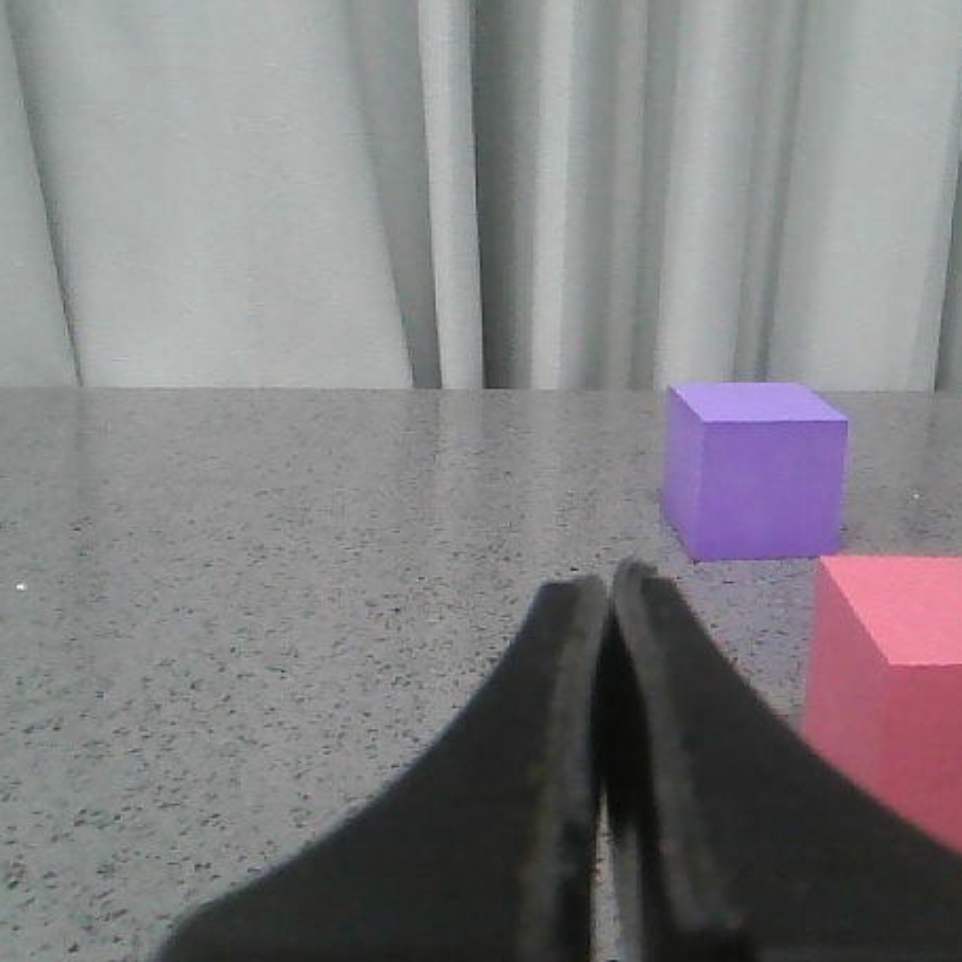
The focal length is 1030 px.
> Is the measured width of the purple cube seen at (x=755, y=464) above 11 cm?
No.
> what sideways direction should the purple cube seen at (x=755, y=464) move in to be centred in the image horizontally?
Left.
